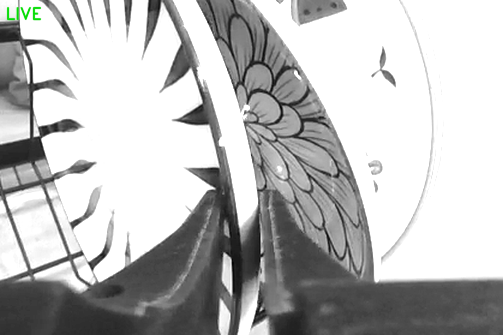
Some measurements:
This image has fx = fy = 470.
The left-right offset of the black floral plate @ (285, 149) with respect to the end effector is 1.3 centimeters to the right.
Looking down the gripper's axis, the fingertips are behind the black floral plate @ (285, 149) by 1.4 centimeters.
